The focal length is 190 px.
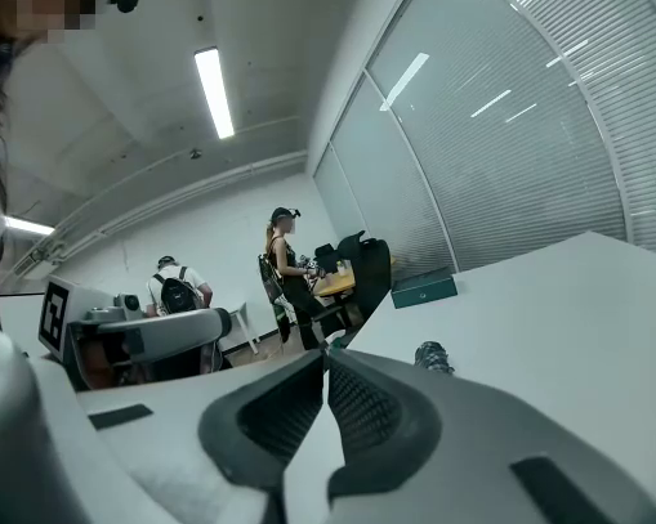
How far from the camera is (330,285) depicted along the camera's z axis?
174.4 cm

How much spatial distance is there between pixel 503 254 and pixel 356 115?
1.678 meters

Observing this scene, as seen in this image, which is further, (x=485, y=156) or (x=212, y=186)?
(x=212, y=186)

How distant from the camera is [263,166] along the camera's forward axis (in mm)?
2712

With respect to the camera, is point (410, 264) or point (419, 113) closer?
point (419, 113)

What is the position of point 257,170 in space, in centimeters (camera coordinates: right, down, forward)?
(-110.2, -140.3, 273.1)

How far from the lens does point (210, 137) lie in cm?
250.8

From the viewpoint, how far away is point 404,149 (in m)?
1.282

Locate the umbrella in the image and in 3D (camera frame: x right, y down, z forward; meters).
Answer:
(433, 358), at (0.195, 0.182, 0.318)

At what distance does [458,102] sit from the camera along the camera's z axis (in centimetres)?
75.3

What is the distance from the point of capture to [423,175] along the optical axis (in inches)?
48.57

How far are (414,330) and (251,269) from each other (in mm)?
2890

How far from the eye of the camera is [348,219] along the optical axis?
2.608 metres

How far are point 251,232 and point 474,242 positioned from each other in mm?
2984

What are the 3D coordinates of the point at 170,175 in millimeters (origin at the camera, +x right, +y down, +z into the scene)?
(-2619, -1394, 2550)

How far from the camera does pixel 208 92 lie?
120.4cm

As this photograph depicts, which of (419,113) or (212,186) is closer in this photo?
(419,113)

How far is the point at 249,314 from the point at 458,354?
3.092 metres
